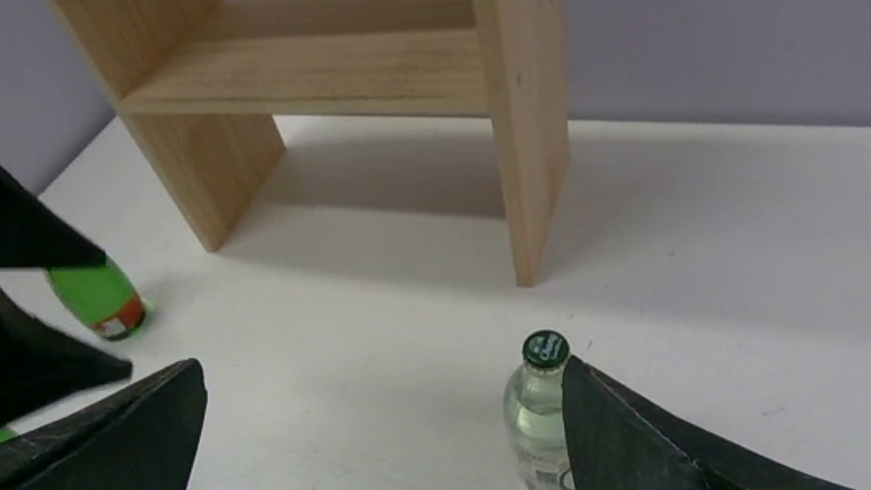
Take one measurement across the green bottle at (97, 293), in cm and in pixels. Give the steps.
Physical size: about 6.6 cm
Edges: (75, 316), (120, 270)
Apparent size = sqrt((120 - 75)^2 + (316 - 270)^2) = 64 px
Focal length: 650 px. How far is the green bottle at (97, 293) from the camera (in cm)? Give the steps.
Depth = focal length * physical size / apparent size = 650 * 6.6 / 64 = 67.0 cm
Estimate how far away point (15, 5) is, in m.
0.920
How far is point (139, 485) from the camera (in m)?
0.114
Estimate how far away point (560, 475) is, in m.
0.440
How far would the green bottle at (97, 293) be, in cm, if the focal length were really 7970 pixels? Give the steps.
Depth = focal length * physical size / apparent size = 7970 * 6.6 / 64 = 821.9 cm
